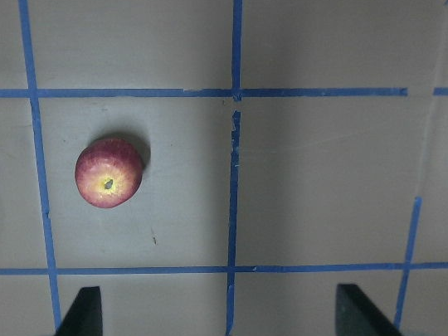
Relative to the TCP, is the red apple located at [109, 166] off to the right? Answer yes or no. Answer: no
In the wrist-mounted camera's picture, how far above or below the tool's aim does the red apple located at [109, 166] appear in millimeters? Answer: 17mm up
How far must you still advance to be level with the red apple located at [109, 166] in millimeters? Answer: approximately 254mm
